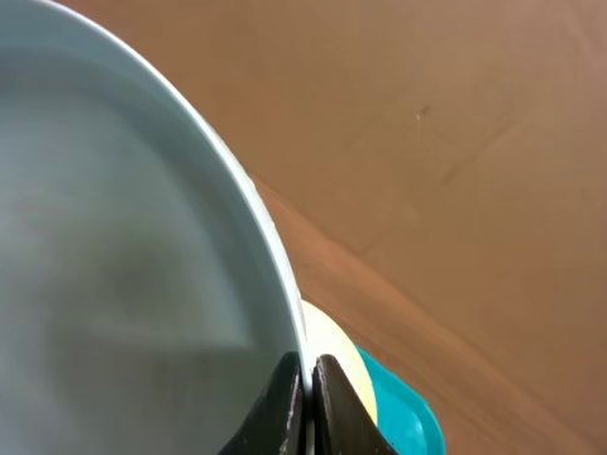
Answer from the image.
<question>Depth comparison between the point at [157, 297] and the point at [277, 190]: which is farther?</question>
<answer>the point at [277, 190]</answer>
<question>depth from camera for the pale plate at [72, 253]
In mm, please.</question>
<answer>121 mm</answer>
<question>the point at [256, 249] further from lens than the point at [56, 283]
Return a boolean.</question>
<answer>false</answer>
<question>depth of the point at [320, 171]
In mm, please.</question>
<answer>612 mm</answer>
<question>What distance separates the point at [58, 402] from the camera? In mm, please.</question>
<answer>127 mm</answer>
